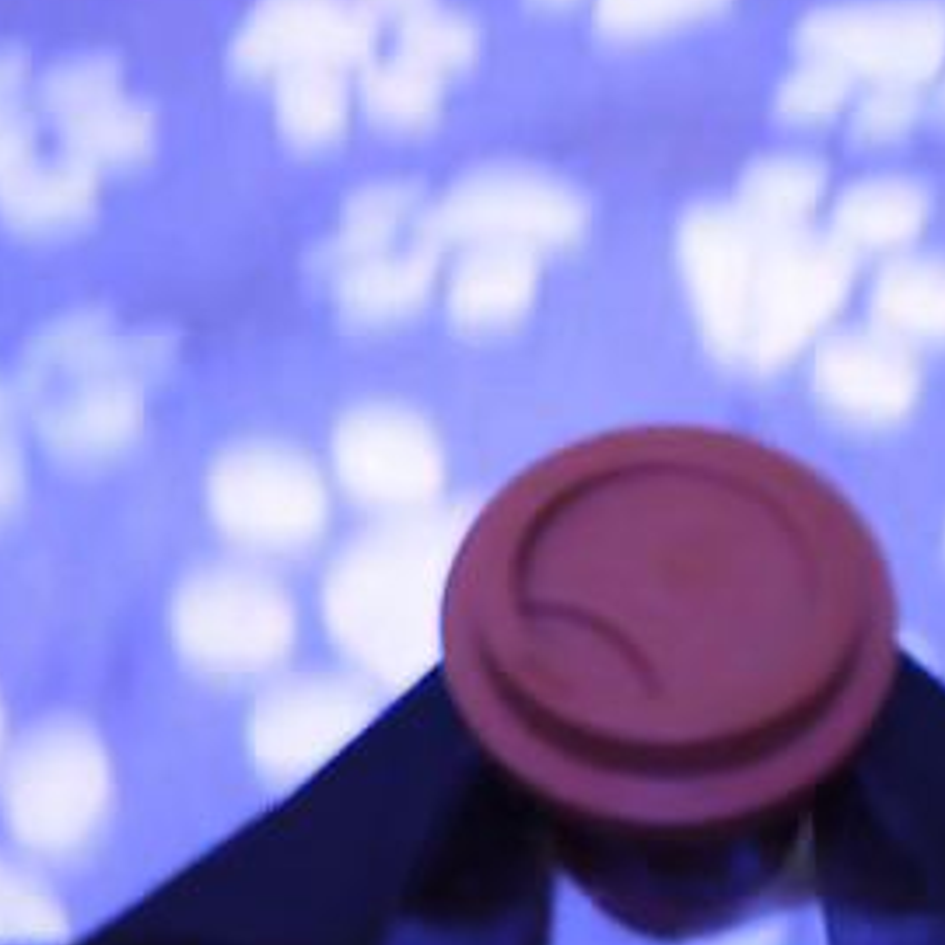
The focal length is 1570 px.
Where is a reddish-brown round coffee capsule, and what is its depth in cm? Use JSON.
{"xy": [666, 603], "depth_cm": 9.8}
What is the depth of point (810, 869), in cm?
12.9
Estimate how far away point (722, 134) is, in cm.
19.2
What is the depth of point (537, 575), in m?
0.101
